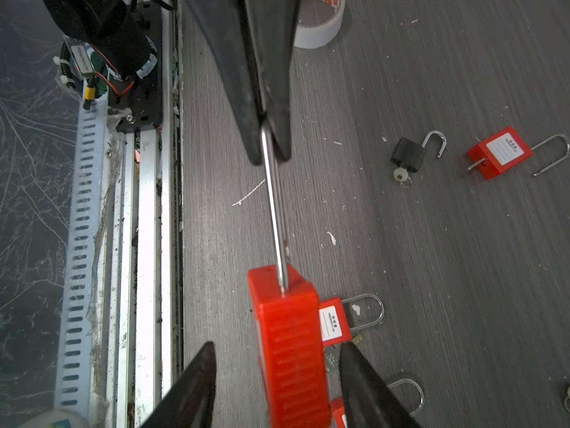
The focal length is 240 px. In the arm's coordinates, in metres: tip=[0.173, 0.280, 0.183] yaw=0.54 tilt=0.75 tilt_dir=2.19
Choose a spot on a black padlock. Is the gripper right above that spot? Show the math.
Black padlock: at (407, 155)
Where the gripper would land: (277, 352)
Error right in the picture ≈ 0.141 m
Error up in the picture ≈ 0.161 m
Picture right, in the arm's axes = (cos(yaw), sin(yaw)) = (cos(0.54), sin(0.54)) = (0.858, 0.514)
Picture up, in the arm's axes = (-sin(yaw), cos(yaw)) = (-0.514, 0.858)
Move = error right × picture right + error up × picture up = 0.141 × (0.858, 0.514) + 0.161 × (-0.514, 0.858) = (0.038, 0.211) m
New position = tip + move = (0.173, 0.280) + (0.038, 0.211) = (0.211, 0.491) m
Length of the move = √(0.038² + 0.211²) = 0.214 m
Lined up (within 0.02 m)? 0.214 ≥ 0.02, so no
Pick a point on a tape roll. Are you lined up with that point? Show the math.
Tape roll: at (312, 37)
Where the gripper would land: (277, 352)
Error right in the picture ≈ 0.037 m
Error up in the picture ≈ 0.325 m
Picture right, in the arm's axes = (cos(yaw), sin(yaw)) = (cos(0.54), sin(0.54)) = (0.858, 0.514)
Picture up, in the arm's axes = (-sin(yaw), cos(yaw)) = (-0.514, 0.858)
Move = error right × picture right + error up × picture up = 0.037 × (0.858, 0.514) + 0.325 × (-0.514, 0.858) = (-0.135, 0.298) m
New position = tip + move = (0.173, 0.280) + (-0.135, 0.298) = (0.038, 0.578) m
Length of the move = √((-0.135)² + 0.298²) = 0.327 m
Lined up (within 0.02 m)? 0.327 ≥ 0.02, so no
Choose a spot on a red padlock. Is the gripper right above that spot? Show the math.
Red padlock: at (498, 153)
Where the gripper would land: (277, 352)
Error right in the picture ≈ 0.233 m
Error up in the picture ≈ 0.154 m
Picture right, in the arm's axes = (cos(yaw), sin(yaw)) = (cos(0.54), sin(0.54)) = (0.858, 0.514)
Picture up, in the arm's axes = (-sin(yaw), cos(yaw)) = (-0.514, 0.858)
Move = error right × picture right + error up × picture up = 0.233 × (0.858, 0.514) + 0.154 × (-0.514, 0.858) = (0.121, 0.252) m
New position = tip + move = (0.173, 0.280) + (0.121, 0.252) = (0.294, 0.532) m
Length of the move = √(0.121² + 0.252²) = 0.280 m
Lined up (within 0.02 m)? 0.280 ≥ 0.02, so no
